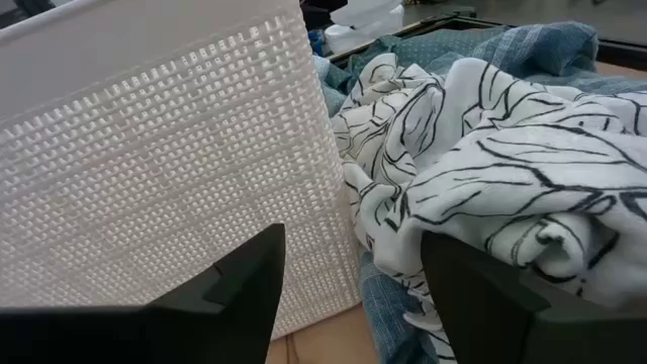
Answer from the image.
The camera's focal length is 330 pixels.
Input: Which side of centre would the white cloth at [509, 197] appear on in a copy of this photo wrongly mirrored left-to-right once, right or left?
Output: Left
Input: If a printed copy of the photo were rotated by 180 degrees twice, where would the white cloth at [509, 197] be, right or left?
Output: Right
